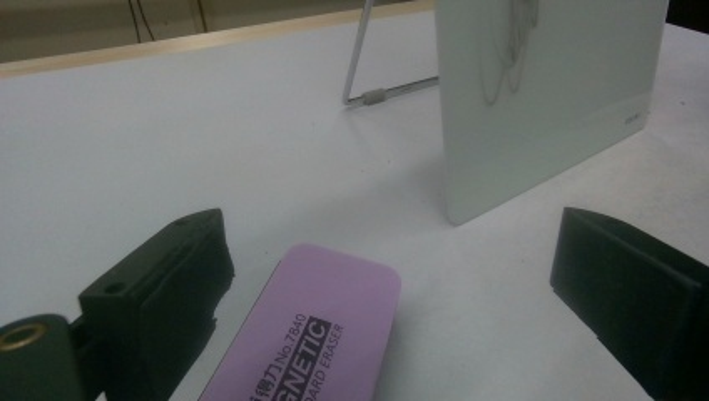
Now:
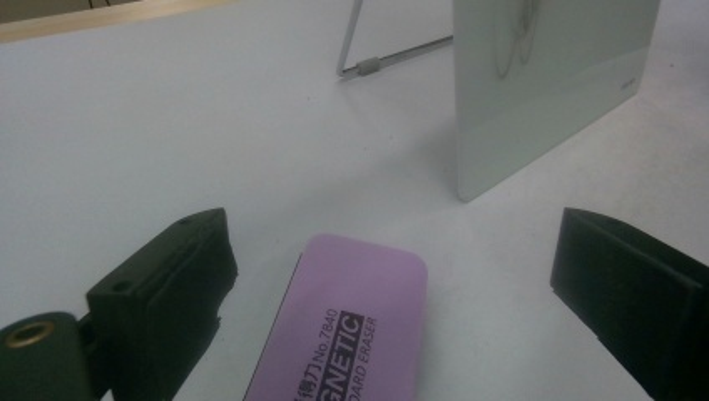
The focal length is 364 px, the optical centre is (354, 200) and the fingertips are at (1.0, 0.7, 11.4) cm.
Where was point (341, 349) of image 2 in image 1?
[304, 352]
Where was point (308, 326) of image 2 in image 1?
[275, 329]
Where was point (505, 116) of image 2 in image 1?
[496, 141]
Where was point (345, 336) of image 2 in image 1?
[310, 341]
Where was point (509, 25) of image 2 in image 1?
[496, 55]
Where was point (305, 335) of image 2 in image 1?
[270, 337]
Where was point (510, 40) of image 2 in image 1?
[498, 69]
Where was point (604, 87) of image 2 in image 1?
[606, 120]
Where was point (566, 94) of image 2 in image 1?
[562, 124]
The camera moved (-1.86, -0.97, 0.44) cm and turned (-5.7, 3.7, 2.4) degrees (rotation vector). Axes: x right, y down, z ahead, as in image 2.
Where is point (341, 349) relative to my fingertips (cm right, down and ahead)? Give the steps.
Same point in image 1: (304, 352)
Lens distortion: small
Corrected for the turn = (304, 352) rotated by (5.7, -3.7, -2.4) degrees = (288, 315)
Shift in x = 288 − 341 = -53 px
Pixels from centre = 288 − 354 = -66 px
Depth = (focal length × move right − pixels from centre × move ahead) / shift = (364 × (-1.86) − (-66) × 0.44) / (-53) = (-677.04 − (-29.04)) / (-53) = -648 / (-53) = 12.2 cm
Right of the camera = (x − centre x) × depth / focal length = (341 − 354) × 12.2 / 364 = -0.4 cm
Down from the camera = (y − centre y) × depth / focal length = (349 − 200) × 12.2 / 364 = 5.0 cm
Offset = (right, down, depth) − fingertips = (-0.4, 5.0, 12.2) − (1.0, 0.7, 11.4) = (-1.4, 4.3, 0.8) cm
Between the fingers? no
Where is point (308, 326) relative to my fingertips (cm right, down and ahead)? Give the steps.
Same point in image 1: (275, 329)
Lens distortion: small
Corrected for the turn = (275, 329) rotated by (5.7, -3.7, -2.4) degrees = (257, 295)
Shift in x = 257 − 308 = -51 px
Pixels from centre = 257 − 354 = -97 px
Depth = (focal length × move right − pixels from centre × move ahead) / shift = (364 × (-1.86) − (-97) × 0.44) / (-51) = (-677.04 − (-42.68)) / (-51) = -634.36 / (-51) = 12.4 cm
Right of the camera = (x − centre x) × depth / focal length = (308 − 354) × 12.4 / 364 = -1.6 cm
Down from the camera = (y − centre y) × depth / focal length = (326 − 200) × 12.4 / 364 = 4.3 cm
Offset = (right, down, depth) − fingertips = (-1.6, 4.3, 12.4) − (1.0, 0.7, 11.4) = (-2.6, 3.6, 1.0) cm
Between the fingers? no
